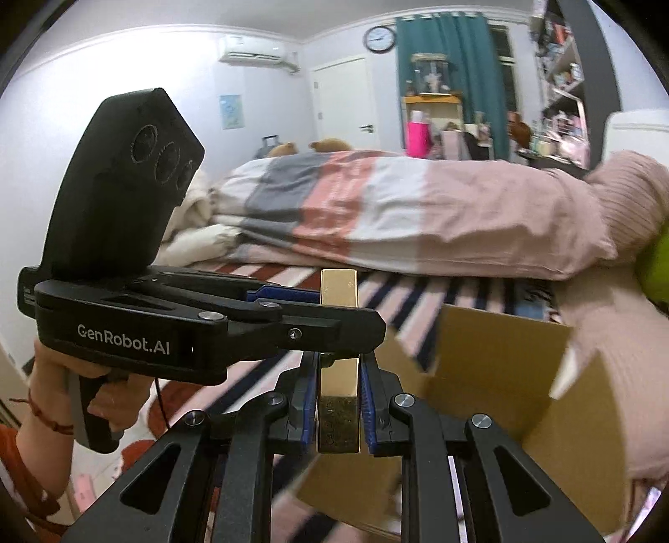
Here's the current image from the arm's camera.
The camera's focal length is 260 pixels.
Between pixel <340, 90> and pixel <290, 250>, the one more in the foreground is pixel <290, 250>.
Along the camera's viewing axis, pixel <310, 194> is 67.0 centimetres out.
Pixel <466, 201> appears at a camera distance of 47.6 centimetres.
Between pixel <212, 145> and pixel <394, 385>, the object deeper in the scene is pixel <212, 145>.
